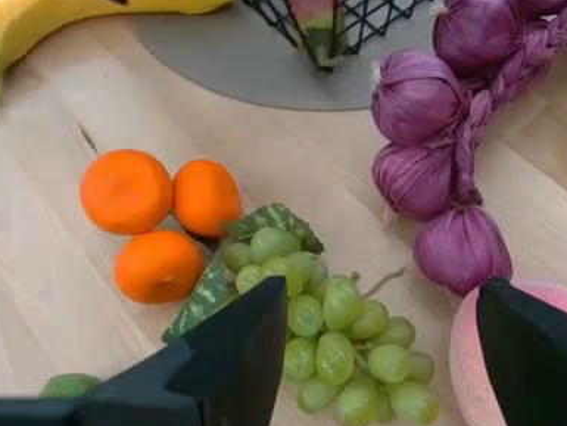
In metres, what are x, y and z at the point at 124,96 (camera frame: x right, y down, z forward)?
(-0.109, -0.081, 0.348)

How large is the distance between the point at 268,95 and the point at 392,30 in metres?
0.10

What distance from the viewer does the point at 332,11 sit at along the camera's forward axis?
270 mm

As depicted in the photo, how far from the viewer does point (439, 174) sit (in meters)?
0.24

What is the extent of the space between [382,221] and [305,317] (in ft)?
0.28

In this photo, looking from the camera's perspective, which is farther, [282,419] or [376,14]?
[376,14]

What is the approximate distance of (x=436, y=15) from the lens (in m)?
0.24

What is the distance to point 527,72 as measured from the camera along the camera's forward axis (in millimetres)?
255

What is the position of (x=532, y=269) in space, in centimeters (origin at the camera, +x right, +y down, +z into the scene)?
(13.9, 3.1, 25.1)

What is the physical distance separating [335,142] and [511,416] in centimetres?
23.7

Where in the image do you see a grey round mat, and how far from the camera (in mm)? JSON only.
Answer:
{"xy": [259, 68], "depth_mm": 340}

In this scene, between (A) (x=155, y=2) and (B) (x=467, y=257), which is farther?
(A) (x=155, y=2)

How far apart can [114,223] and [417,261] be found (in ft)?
0.51

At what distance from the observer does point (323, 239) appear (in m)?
0.28

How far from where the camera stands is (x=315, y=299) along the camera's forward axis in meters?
0.23

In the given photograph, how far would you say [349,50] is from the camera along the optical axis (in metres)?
0.33

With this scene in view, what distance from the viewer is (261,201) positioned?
0.30m
